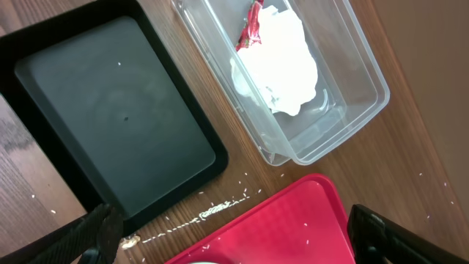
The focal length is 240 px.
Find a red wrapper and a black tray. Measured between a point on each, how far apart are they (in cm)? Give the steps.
Red wrapper: pixel (250, 37), depth ≈ 36.1 cm
Black tray: pixel (95, 91), depth ≈ 32.1 cm
Difference in the image plane ≈ 23.0 cm
Depth difference = 36.1 − 32.1 = 4.0 cm
Distance = √(difference in the image plane² + depth difference²) = √(23.0² + 4.0²) = 23.3 cm
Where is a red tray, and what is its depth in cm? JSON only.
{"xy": [290, 231], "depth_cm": 40.5}
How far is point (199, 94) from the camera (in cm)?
36.4
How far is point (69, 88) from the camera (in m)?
0.31
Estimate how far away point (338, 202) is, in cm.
42.2
